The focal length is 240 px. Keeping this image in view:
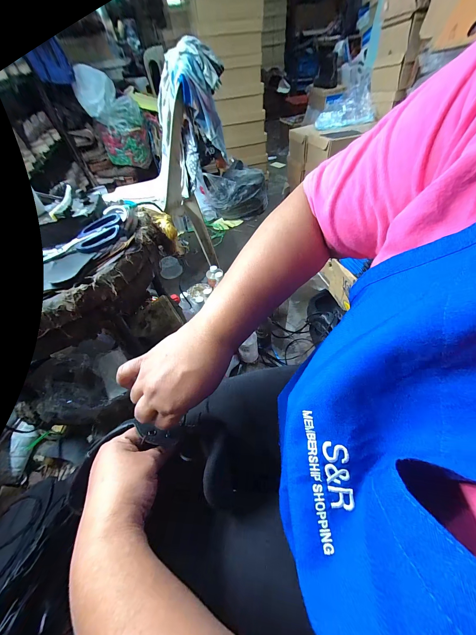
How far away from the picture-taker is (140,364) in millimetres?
246

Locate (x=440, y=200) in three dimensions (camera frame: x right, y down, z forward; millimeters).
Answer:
(123, -71, 143)

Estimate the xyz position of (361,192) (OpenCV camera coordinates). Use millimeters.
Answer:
(107, -108, 205)

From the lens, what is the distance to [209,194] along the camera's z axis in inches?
56.54

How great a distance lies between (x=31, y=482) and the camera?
2.113 feet

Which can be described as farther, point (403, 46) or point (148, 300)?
point (403, 46)

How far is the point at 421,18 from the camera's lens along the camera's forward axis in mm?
749

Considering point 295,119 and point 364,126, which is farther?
point 295,119

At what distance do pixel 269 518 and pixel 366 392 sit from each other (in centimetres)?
19.8

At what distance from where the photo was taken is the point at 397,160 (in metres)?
0.17

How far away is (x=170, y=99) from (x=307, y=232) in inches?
29.89

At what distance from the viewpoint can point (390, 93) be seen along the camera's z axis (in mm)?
943

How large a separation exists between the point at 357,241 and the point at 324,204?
5.0 centimetres

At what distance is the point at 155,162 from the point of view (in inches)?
58.97

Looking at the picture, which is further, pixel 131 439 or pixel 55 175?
pixel 55 175

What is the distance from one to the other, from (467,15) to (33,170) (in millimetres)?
1460

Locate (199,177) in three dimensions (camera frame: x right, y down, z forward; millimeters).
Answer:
(-225, -821, 1383)

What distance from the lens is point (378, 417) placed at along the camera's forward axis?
150 millimetres

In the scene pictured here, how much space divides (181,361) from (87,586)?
15.5 centimetres

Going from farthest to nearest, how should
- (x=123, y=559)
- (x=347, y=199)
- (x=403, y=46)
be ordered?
(x=403, y=46), (x=347, y=199), (x=123, y=559)

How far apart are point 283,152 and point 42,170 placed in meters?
2.04

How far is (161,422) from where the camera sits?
0.771 feet

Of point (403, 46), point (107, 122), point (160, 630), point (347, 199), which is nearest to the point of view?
point (160, 630)
